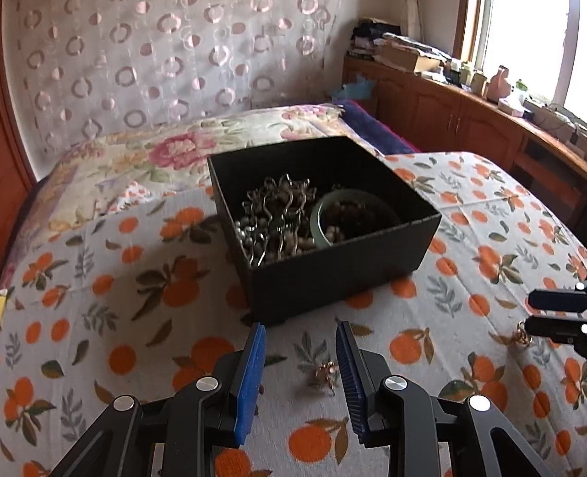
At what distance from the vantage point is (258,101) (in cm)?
192.5

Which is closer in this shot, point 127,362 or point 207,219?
point 127,362

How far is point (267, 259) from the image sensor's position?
7.89 inches

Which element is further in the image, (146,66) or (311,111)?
(146,66)

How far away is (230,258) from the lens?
21.0 cm

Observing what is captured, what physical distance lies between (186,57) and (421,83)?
1485 mm

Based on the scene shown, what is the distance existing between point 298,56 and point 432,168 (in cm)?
189.7

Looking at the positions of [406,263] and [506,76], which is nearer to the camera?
[406,263]

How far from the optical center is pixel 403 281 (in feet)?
0.644

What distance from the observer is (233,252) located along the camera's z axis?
180mm

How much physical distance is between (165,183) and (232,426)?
0.860m

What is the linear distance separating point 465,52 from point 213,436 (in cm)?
219.8

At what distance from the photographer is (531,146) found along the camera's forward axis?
885 millimetres

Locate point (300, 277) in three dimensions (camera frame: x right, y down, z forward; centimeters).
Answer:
(0.3, 2.0, 14.6)

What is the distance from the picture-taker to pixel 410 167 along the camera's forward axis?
1.069ft

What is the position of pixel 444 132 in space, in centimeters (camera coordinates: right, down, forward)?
(83.0, -60.6, 132.7)

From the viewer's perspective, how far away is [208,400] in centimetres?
6.7

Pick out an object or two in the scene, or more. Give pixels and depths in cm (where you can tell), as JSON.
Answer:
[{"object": "square black open-topped box", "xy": [339, 269], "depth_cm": 15.5}, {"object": "floral quilt", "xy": [174, 150], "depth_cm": 96.1}, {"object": "pale green bangle", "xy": [325, 224]}, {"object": "tangled rose-gold trinket", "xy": [324, 373], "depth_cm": 14.6}]
